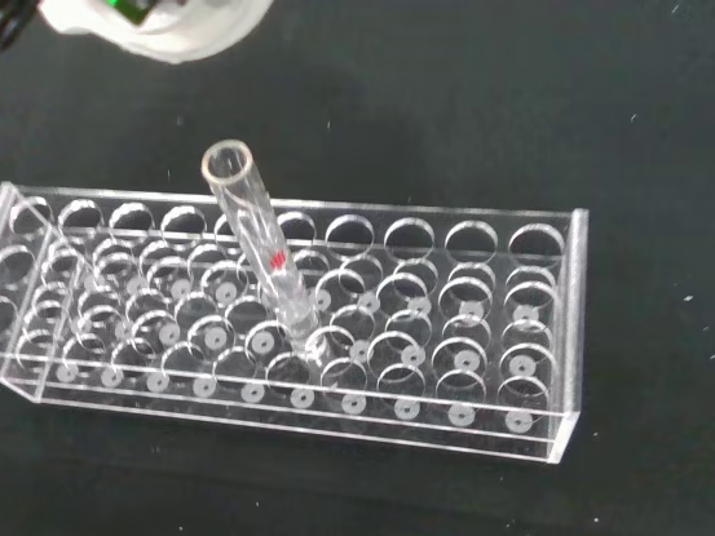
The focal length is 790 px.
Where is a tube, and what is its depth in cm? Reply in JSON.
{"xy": [228, 167], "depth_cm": 24.5}
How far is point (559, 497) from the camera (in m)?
0.32
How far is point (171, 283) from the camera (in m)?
0.39
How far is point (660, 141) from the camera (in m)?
0.38
